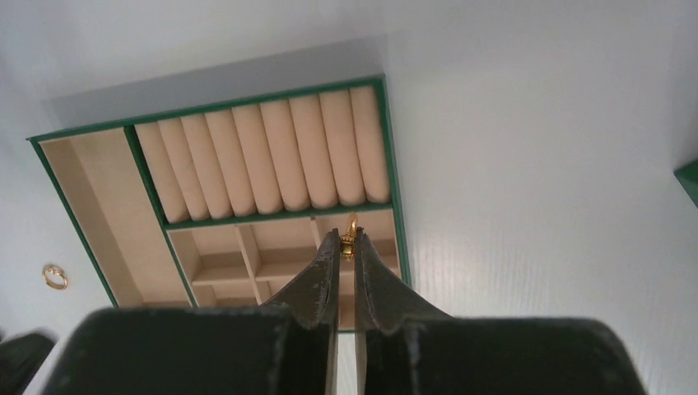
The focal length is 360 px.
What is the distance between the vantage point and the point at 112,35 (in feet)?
0.67

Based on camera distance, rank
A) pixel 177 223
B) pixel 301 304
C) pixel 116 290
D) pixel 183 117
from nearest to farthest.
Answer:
pixel 301 304 → pixel 183 117 → pixel 177 223 → pixel 116 290

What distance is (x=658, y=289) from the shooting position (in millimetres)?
211

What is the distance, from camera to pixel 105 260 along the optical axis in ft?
0.81

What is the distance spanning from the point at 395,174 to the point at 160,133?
0.14m

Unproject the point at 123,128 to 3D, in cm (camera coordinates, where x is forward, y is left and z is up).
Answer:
(20.4, 13.3, 4.0)

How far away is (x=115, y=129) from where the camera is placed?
0.669 ft

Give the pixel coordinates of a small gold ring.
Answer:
(352, 224)

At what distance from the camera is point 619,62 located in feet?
0.56

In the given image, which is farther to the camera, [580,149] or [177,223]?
[177,223]

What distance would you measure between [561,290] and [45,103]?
0.35 metres

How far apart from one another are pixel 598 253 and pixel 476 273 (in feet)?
0.23

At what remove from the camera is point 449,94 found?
0.19 m

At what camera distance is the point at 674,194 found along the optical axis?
0.620 feet

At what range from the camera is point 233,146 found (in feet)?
0.65

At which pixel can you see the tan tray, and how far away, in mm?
[388, 164], 186 mm

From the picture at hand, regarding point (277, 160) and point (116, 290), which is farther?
point (116, 290)

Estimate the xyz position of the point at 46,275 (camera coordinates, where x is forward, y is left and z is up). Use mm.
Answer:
(288, 250, -64)

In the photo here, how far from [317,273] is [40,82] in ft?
0.80
